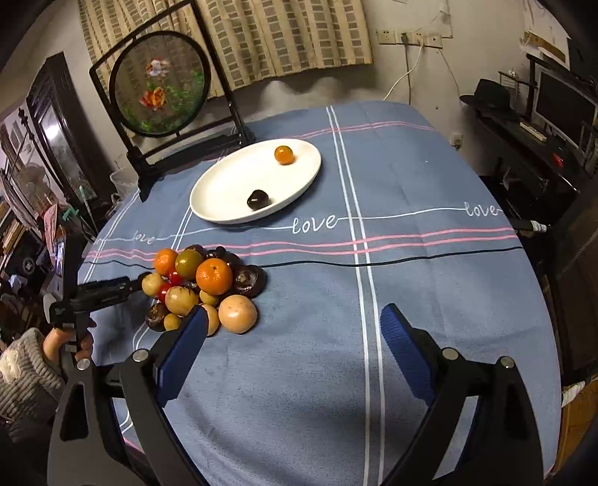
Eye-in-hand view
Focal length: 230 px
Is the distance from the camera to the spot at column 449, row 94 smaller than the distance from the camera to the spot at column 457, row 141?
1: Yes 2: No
1
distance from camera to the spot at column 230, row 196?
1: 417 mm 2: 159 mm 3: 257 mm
1
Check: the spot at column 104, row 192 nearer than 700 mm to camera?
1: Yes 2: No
2
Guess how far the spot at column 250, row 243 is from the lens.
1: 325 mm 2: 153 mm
1
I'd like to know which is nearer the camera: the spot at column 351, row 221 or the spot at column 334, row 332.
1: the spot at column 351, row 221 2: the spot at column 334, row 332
2
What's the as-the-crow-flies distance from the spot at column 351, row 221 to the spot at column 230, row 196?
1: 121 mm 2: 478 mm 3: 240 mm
3
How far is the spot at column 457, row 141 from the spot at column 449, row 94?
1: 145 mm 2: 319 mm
2
